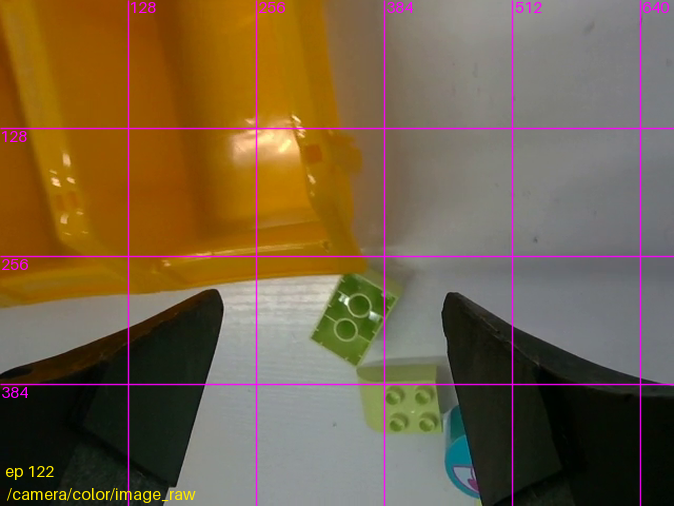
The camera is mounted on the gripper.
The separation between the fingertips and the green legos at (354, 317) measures 7.8 cm.
